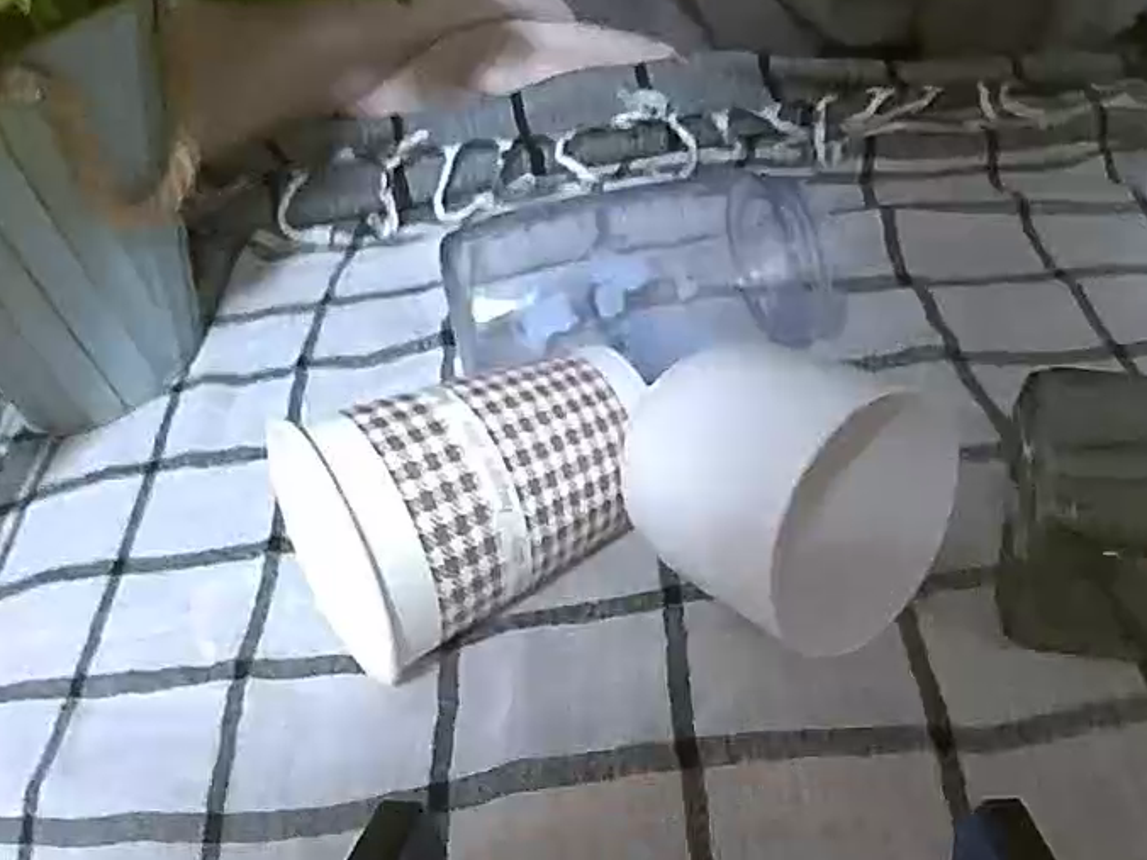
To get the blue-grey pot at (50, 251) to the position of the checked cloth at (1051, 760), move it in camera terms 325 mm right, 161 mm down and 86 mm back.
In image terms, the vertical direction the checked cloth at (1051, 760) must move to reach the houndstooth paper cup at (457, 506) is up.
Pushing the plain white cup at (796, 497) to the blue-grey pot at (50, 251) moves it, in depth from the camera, farther
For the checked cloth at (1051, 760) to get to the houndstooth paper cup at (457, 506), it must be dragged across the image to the left.
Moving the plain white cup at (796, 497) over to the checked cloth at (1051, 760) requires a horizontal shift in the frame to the right.
